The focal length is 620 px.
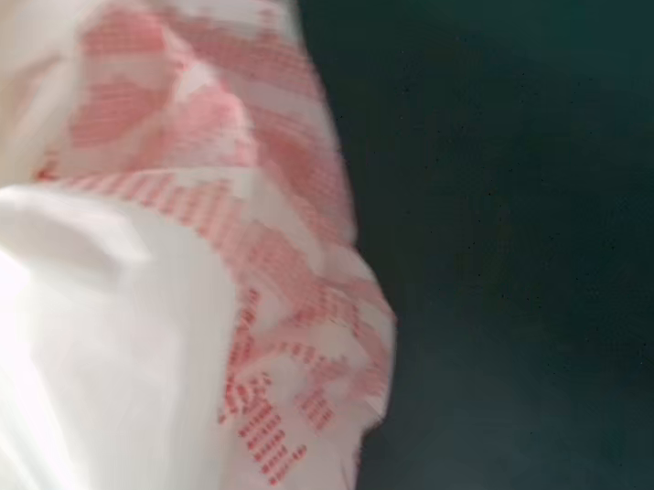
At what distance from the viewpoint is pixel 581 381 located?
253 millimetres

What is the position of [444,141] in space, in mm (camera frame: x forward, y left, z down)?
(274, -42, -39)

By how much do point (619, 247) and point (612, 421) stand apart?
57 mm

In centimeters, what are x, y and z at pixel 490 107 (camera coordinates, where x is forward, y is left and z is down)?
(27.4, -5.8, -5.0)

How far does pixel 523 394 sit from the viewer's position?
9.99 inches

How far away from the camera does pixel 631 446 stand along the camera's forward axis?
24.7 centimetres

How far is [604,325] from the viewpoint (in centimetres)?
25.5

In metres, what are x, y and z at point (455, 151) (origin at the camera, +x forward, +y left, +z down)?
(0.273, -0.046, -0.035)

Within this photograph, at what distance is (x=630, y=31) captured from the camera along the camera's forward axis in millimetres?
273

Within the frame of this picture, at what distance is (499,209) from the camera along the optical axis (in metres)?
0.267

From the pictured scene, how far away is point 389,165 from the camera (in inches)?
10.84

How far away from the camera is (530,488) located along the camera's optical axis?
0.248 m

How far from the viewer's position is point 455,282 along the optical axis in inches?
10.38
